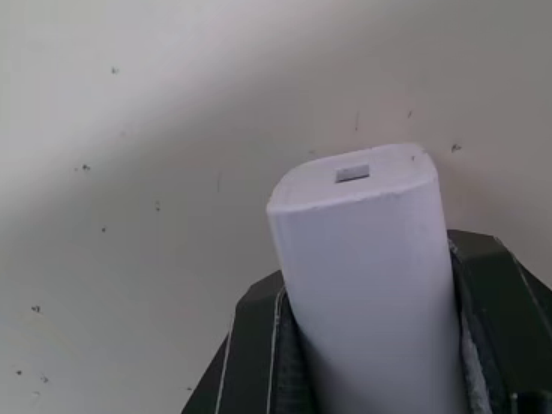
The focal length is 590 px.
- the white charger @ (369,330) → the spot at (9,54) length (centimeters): 7.9
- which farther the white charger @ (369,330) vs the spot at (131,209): spot at (131,209)
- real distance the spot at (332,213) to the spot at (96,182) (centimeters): 5.6
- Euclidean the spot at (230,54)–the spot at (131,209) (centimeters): 3.4
